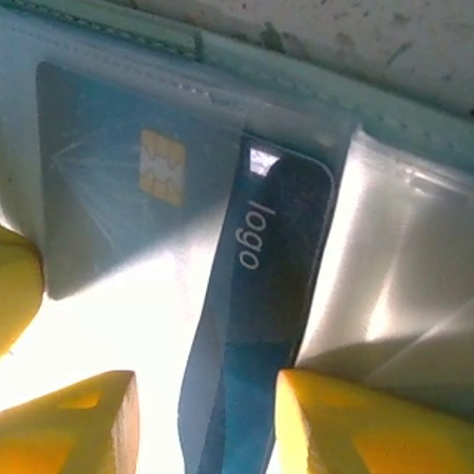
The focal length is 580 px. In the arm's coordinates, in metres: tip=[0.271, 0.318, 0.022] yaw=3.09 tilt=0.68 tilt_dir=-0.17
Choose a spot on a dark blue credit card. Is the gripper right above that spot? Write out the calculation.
Dark blue credit card: at (252, 322)
Spot straight below the gripper: (229, 380)
Offset right in the image ≈ 0.004 m
Offset up in the image ≈ 0.013 m
Image right, in the arm's axes = (cos(yaw), sin(yaw)) = (cos(3.09), sin(3.09)) = (-0.999, 0.052)
Image up, in the arm's axes = (-sin(yaw), cos(yaw)) = (-0.052, -0.999)
Move = offset right * image right + offset up * image up = 0.004 * (-0.999, 0.052) + 0.013 * (-0.052, -0.999) = (-0.005, -0.013) m
Goal = tip + move = (0.271, 0.318) + (-0.005, -0.013) = (0.266, 0.305) m
Distance to move = sqrt((-0.005)^2 + (-0.013)^2) = 0.014 m
Lined up (within 0.02 m)? 0.014 < 0.02, so yes
